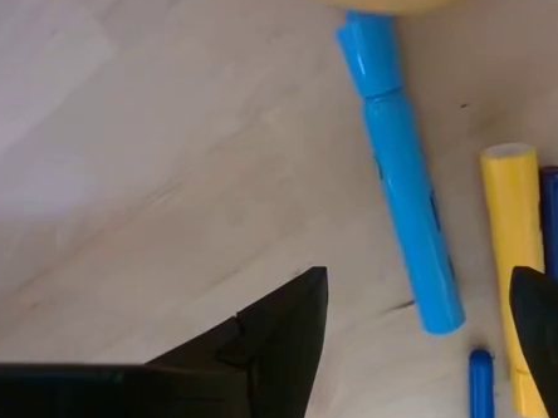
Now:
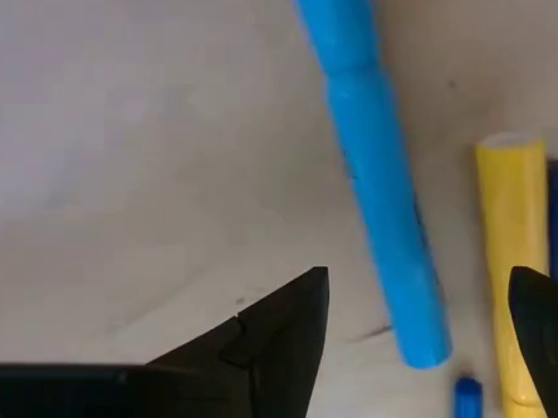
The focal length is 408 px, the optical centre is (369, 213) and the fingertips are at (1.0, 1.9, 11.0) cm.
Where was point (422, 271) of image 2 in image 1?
[439, 257]
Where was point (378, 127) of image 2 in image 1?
[401, 139]
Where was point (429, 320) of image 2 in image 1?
[445, 296]
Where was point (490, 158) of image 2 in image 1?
[490, 165]
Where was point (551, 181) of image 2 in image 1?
[545, 184]
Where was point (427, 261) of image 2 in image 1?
[443, 249]
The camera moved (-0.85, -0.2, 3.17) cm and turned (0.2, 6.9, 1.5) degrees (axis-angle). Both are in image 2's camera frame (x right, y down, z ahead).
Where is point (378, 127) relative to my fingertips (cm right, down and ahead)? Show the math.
Same point in image 1: (401, 139)
Lens distortion: small
Without the rotation = (401, 139) rotated by (-0.2, -6.9, -1.5) degrees = (350, 140)
Parallax in x = 350 - 378 = -28 px
Pixels from centre = 350 - 369 = -19 px
Depth = (focal length * move right - pixels from centre * move ahead) / parallax = (408 * (-0.85) - (-19) * 3.17) / (-28) = (-346.8 - (-60.23)) / (-28) = -286.57 / (-28) = 10.2 cm
Right of the camera = (x - centre x) * depth / focal length = (378 - 369) * 10.2 / 408 = 0.2 cm
Down from the camera = (y - centre y) * depth / focal length = (127 - 213) * 10.2 / 408 = -2.1 cm
From the fingertips = (right, down, depth) - fingertips = (0.2, -2.1, 10.2) - (1.0, 1.9, 11.0) = (-0.8, -4.0, -0.8) cm
If I closed now, would that point be between the fingertips? no
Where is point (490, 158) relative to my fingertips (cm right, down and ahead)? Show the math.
Same point in image 1: (490, 165)
Lens distortion: small
Without the rotation = (490, 165) rotated by (-0.2, -6.9, -1.5) degrees = (437, 165)
Parallax in x = 437 - 490 = -53 px
Pixels from centre = 437 - 369 = 68 px
Depth = (focal length * move right - pixels from centre * move ahead) / parallax = (408 * (-0.85) - 68 * 3.17) / (-53) = (-346.8 - 215.56) / (-53) = -562.36 / (-53) = 10.6 cm
Right of the camera = (x - centre x) * depth / focal length = (490 - 369) * 10.6 / 408 = 3.1 cm
Down from the camera = (y - centre y) * depth / focal length = (158 - 213) * 10.6 / 408 = -1.4 cm
From the fingertips = (right, down, depth) - fingertips = (3.1, -1.4, 10.6) - (1.0, 1.9, 11.0) = (2.1, -3.3, -0.4) cm
If I closed now, would that point be between the fingertips? no
